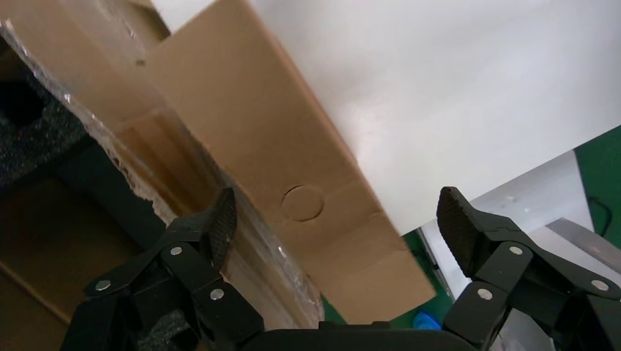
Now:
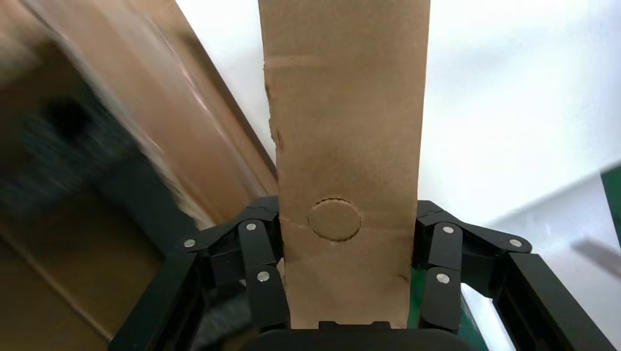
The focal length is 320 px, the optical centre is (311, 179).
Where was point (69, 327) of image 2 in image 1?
[38, 321]
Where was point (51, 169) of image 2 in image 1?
[9, 157]
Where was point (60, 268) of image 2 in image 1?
[26, 261]
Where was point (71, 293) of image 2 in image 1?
[39, 287]
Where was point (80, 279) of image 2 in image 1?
[49, 272]
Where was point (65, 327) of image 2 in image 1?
[33, 322]
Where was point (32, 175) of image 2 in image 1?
out of view
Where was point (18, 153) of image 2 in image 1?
out of view
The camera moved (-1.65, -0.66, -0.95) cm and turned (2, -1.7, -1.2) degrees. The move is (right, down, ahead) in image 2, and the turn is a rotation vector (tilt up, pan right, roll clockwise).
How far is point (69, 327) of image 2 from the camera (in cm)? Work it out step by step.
Same point in image 1: (38, 321)
Lens distortion: small
Without the rotation = (38, 321) rotated by (-2, 1.7, 1.2) degrees = (47, 325)
Parallax in x = 47 − 69 = -22 px
Pixels from centre = 47 − 311 = -264 px
Depth = (focal length × move right − pixels from centre × move ahead) ÷ parallax = (320 × (-1.65) − (-264) × (-0.95)) ÷ (-22) = (-528 − 250.8) ÷ (-22) = -778.8 ÷ (-22) = 35.4 cm
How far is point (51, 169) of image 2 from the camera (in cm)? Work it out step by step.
Same point in image 1: (9, 157)
Lens distortion: small
Without the rotation = (9, 157) rotated by (-2, 1.7, 1.2) degrees = (27, 163)
Parallax in x = 27 − 51 = -24 px
Pixels from centre = 27 − 311 = -284 px
Depth = (focal length × move right − pixels from centre × move ahead) ÷ parallax = (320 × (-1.65) − (-284) × (-0.95)) ÷ (-24) = (-528 − 269.8) ÷ (-24) = -797.8 ÷ (-24) = 33.2 cm
